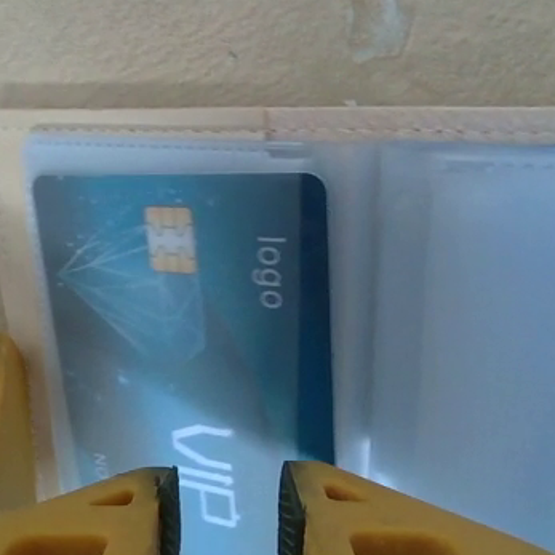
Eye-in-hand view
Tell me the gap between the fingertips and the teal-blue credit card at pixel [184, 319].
Approx. 2.9 cm
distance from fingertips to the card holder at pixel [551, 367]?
Approx. 4.9 cm
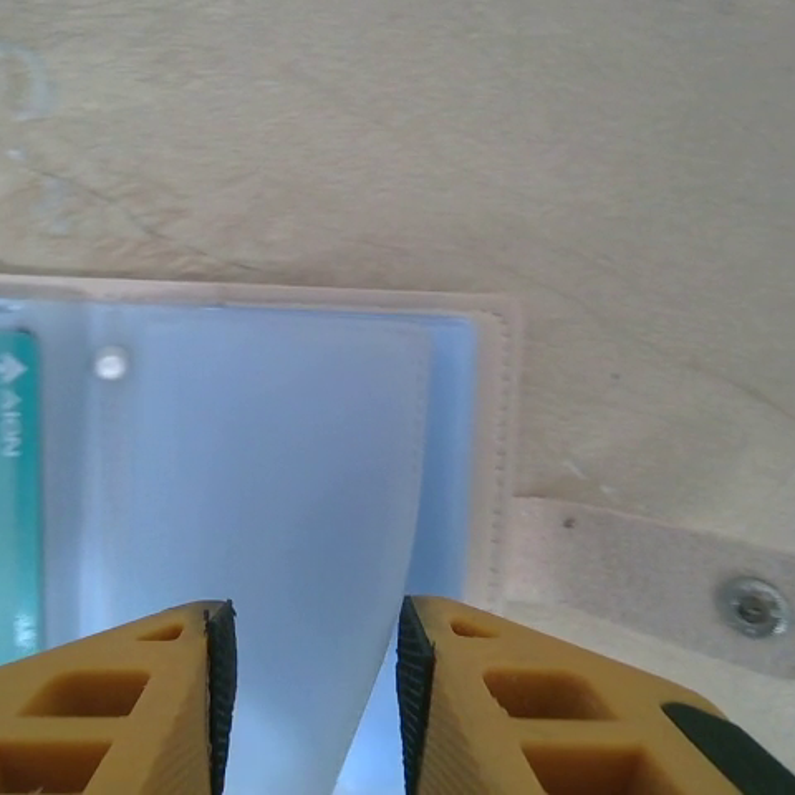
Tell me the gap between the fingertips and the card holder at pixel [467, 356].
Approx. 6.3 cm
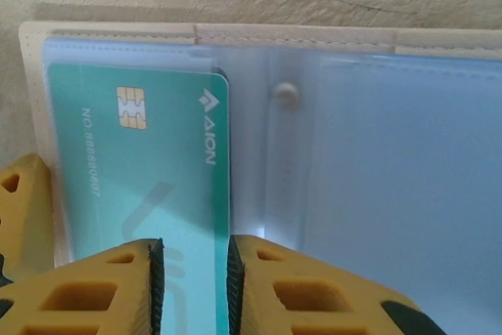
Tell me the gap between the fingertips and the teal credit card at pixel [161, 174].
Approx. 2.5 cm
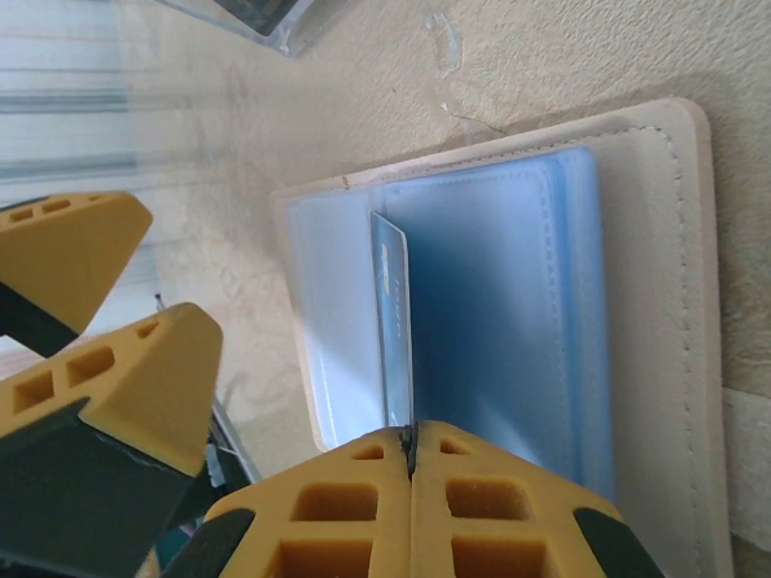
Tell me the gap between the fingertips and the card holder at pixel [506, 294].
Approx. 3.4 cm
